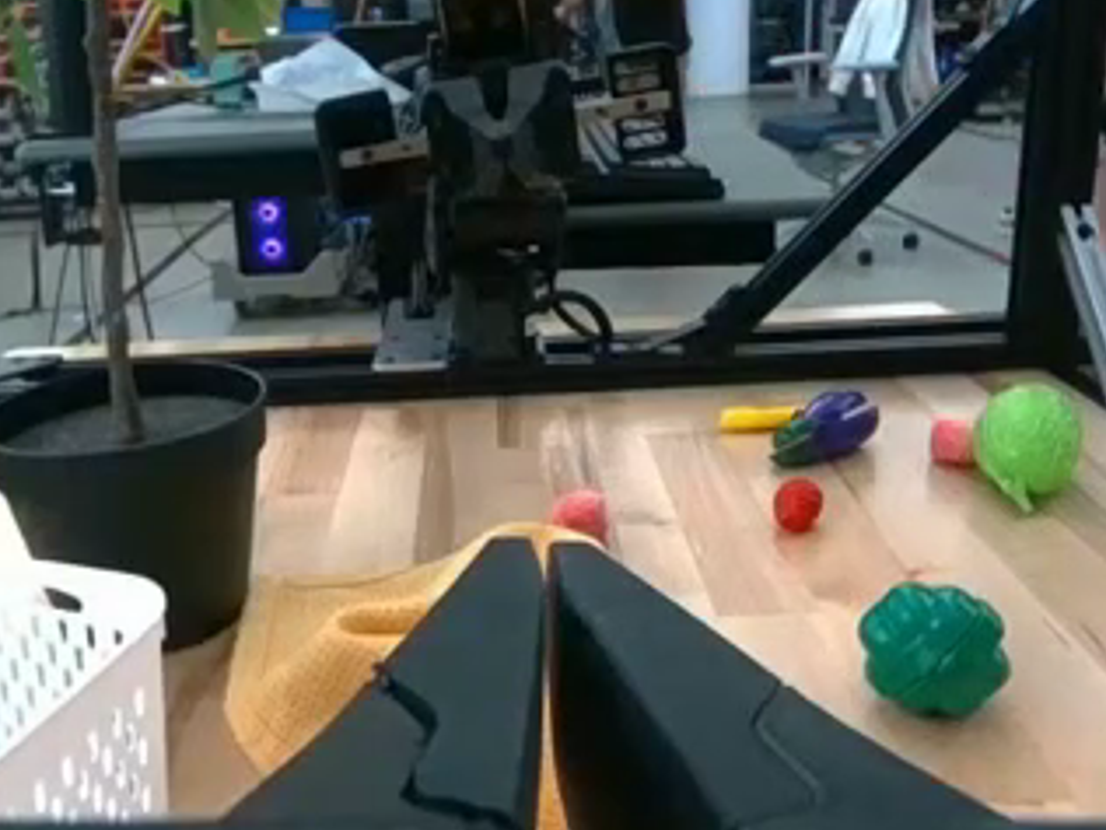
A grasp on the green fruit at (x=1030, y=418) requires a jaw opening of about 0.055 metres.
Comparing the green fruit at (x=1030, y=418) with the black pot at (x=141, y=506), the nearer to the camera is the black pot.
